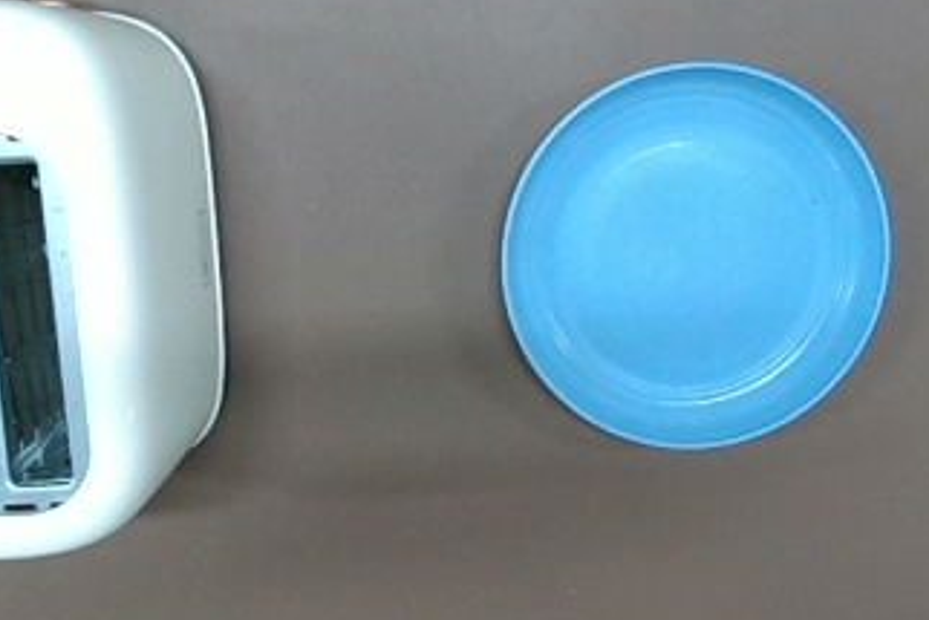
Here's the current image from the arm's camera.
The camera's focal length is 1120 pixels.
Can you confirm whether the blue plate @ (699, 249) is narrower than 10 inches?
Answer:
yes
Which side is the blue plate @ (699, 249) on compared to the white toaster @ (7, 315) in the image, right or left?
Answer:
right
